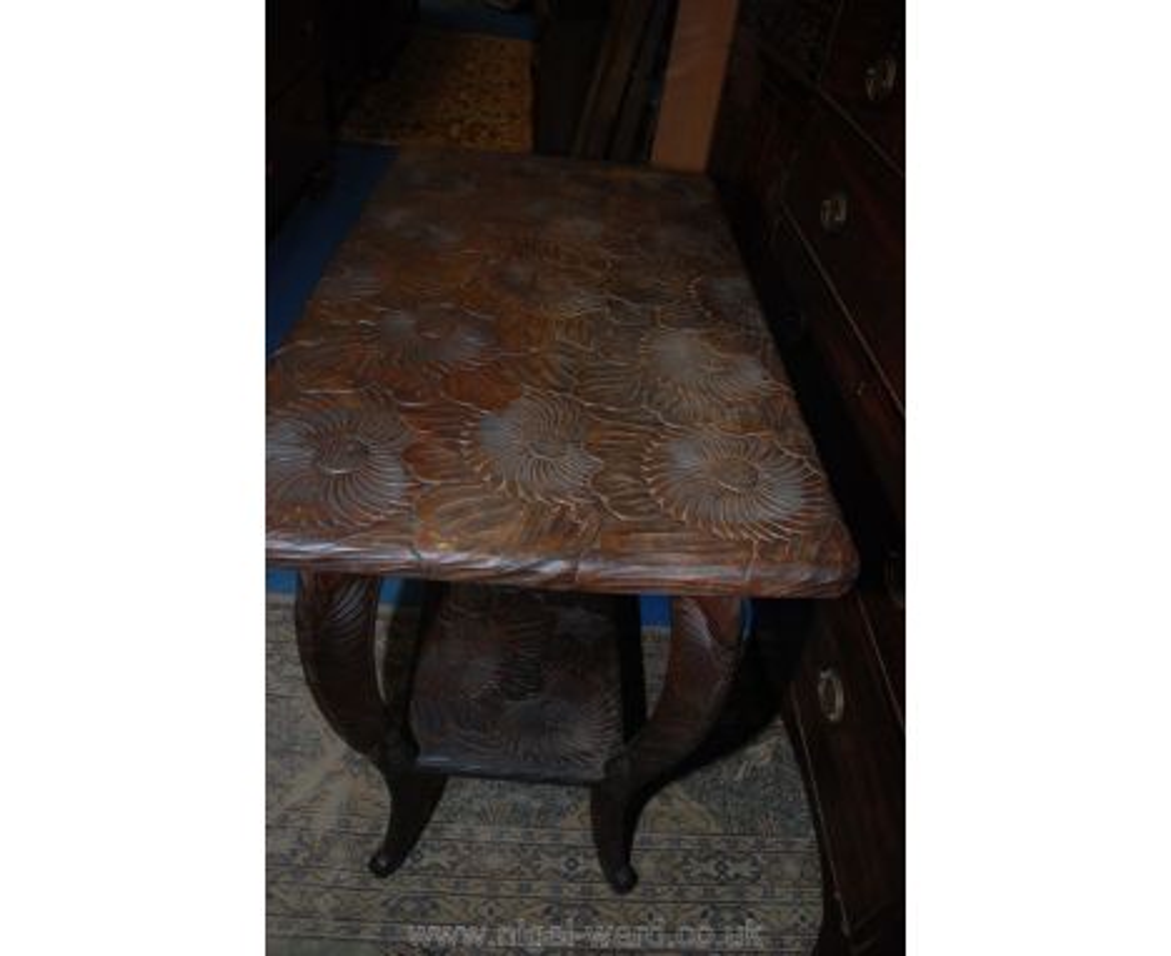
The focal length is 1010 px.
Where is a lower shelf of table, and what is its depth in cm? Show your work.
Location: (526, 684)
Opposite edges: (411, 704), (636, 664)
Span in the image = sqrt((636 - 411)^2 + (704 - 664)^2) = 229 px
Actual span ≈ 35.1 cm
Distance from the camera = focal length * actual span / span in the image = 1010 * 35.1 / 229 = 154.8 cm
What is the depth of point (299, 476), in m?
1.086
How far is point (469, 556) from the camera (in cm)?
104.8
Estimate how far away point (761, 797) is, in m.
1.826
